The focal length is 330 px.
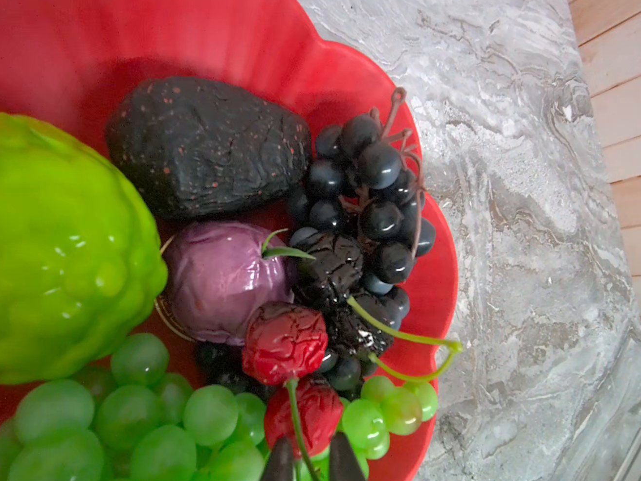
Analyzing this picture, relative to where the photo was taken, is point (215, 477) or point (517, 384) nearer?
point (215, 477)

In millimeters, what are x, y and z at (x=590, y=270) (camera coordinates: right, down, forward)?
(316, 35, 395)

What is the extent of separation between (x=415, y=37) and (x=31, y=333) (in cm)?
30.2

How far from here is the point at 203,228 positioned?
130 millimetres

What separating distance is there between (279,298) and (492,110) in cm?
29.3

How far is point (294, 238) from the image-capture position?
0.14 meters

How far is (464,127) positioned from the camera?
0.982 ft

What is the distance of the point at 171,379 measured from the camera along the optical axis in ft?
0.39

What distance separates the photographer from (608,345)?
40.0 cm

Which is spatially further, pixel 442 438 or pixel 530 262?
pixel 530 262

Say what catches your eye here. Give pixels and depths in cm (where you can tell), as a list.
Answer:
- red fruit bowl (3,24): 10.6 cm
- round emblem (162,315)

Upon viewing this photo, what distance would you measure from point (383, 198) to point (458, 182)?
0.16m

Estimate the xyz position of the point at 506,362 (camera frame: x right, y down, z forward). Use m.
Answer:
(0.167, 0.104, 0.295)

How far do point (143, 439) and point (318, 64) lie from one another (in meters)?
0.16

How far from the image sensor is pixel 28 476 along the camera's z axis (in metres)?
0.07

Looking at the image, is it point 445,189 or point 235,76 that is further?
point 445,189

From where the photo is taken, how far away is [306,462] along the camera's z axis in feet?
0.31

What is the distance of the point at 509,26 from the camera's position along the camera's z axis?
1.164 feet
